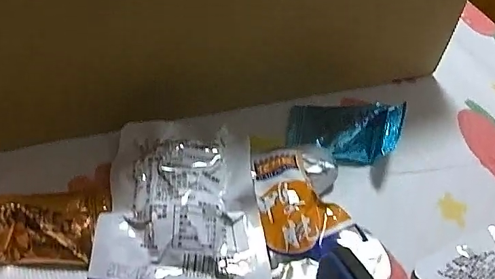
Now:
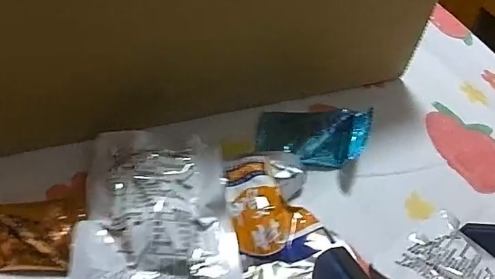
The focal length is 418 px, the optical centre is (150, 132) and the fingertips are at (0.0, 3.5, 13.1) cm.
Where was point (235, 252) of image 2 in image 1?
[263, 248]
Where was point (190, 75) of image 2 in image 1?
[219, 64]
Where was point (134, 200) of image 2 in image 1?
[159, 193]
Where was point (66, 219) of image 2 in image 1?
[87, 211]
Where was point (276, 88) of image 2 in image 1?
[306, 82]
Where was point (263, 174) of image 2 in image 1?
[293, 168]
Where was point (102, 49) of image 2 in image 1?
[127, 34]
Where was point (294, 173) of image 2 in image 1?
[325, 167]
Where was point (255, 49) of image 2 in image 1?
[286, 38]
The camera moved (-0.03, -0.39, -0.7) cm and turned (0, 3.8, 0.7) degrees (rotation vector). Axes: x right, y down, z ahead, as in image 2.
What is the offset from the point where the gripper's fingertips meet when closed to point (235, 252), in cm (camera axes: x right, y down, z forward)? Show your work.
Match in image 1: (263, 248)
Lens distortion: small
Without the rotation = (263, 248) rotated by (0, -3.8, -0.7) degrees = (235, 245)
Parallax in y = 245 - 252 = -7 px, too small to triangulate
Estimated depth ≈ 15.4 cm
Right of the camera ≈ 3.3 cm
Down from the camera ≈ 4.6 cm
Offset = (right, down, depth) - fingertips = (3.3, 4.6, 15.4) - (0.0, 3.5, 13.1) = (3.3, 1.1, 2.3) cm
Would the fingertips close on that exact spot? no
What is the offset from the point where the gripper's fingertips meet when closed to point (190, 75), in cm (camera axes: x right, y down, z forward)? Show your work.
Match in image 1: (219, 64)
Lens distortion: too large to triangulate
Estimated depth ≈ 19.4 cm
Right of the camera = (x - centre x) × depth / focal length = (190 - 150) × 19.4 / 418 = 1.9 cm
Down from the camera = (y - centre y) × depth / focal length = (75 - 132) × 19.4 / 418 = -2.6 cm
Offset = (right, down, depth) - fingertips = (1.9, -2.6, 19.4) - (0.0, 3.5, 13.1) = (1.9, -6.1, 6.3) cm
Would the fingertips close on that exact spot? no
